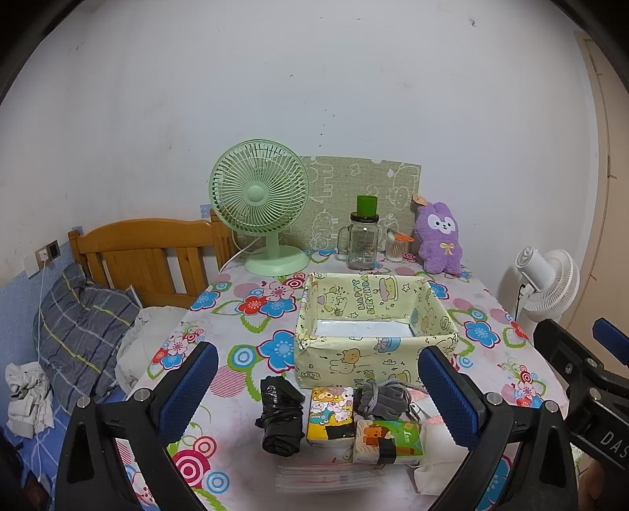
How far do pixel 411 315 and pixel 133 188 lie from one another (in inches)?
37.45

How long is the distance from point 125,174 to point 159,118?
25.2 cm

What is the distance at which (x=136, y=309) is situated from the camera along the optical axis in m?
0.72

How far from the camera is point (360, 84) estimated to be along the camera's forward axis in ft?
1.70

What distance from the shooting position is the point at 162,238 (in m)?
0.71

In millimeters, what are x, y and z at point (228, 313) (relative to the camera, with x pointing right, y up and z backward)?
(-171, -74, -445)

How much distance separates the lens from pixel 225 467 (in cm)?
18.6

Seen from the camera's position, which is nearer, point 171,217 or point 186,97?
point 186,97

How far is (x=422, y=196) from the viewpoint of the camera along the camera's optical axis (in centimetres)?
65.9

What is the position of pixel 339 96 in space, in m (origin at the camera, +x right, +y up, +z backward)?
(0.064, 0.497, -0.539)

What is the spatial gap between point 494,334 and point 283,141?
0.70 metres

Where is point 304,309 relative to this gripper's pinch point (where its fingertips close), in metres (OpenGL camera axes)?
(-0.015, -0.008, -0.172)

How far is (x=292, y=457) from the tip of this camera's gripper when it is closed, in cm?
18.2

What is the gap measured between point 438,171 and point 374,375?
63.2 cm

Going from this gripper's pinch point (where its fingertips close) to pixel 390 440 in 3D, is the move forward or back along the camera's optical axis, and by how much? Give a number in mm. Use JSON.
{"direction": "forward", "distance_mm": 66}

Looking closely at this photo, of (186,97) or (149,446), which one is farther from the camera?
(186,97)

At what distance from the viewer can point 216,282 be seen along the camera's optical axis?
55.1 centimetres

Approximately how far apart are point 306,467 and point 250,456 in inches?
2.43

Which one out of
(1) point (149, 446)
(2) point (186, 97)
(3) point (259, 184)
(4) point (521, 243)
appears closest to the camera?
(1) point (149, 446)

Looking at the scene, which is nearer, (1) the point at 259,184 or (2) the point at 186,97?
(1) the point at 259,184

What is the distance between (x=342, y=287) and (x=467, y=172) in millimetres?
598

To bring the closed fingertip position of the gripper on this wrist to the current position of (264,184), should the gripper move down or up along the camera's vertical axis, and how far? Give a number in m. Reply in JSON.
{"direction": "up", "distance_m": 0.211}

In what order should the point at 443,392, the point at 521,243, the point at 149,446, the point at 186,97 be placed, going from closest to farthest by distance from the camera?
the point at 149,446, the point at 443,392, the point at 186,97, the point at 521,243

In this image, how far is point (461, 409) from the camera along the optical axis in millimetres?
63

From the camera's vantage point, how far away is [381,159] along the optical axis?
620 millimetres

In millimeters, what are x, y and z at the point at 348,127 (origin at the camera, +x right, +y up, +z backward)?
(89, 411, -582)

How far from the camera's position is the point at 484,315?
1.395 ft
